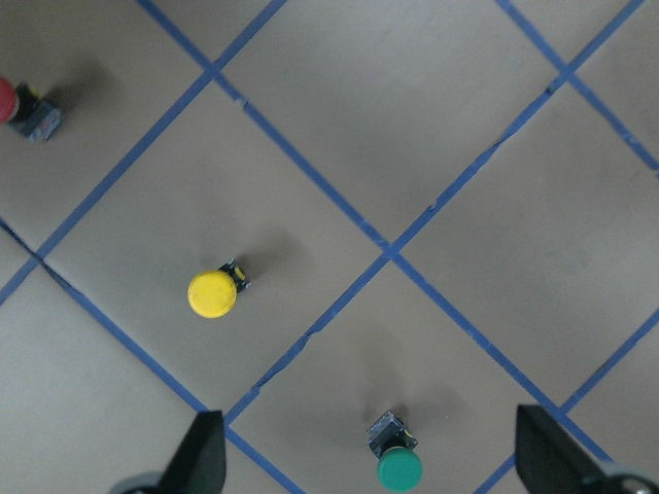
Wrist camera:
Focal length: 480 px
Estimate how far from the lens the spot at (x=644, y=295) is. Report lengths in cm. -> Somewhere near 47.5 cm.
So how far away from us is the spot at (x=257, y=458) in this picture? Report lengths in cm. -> Roughly 47.5 cm.
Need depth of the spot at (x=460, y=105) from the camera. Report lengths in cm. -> It's 45.8 cm away.
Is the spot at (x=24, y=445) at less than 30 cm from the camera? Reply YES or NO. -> NO.
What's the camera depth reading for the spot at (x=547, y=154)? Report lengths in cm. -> Approximately 46.3 cm.
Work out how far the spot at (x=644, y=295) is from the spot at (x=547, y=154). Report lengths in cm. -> Looks like 17.2 cm.
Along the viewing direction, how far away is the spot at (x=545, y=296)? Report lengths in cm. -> It's about 47.2 cm away.
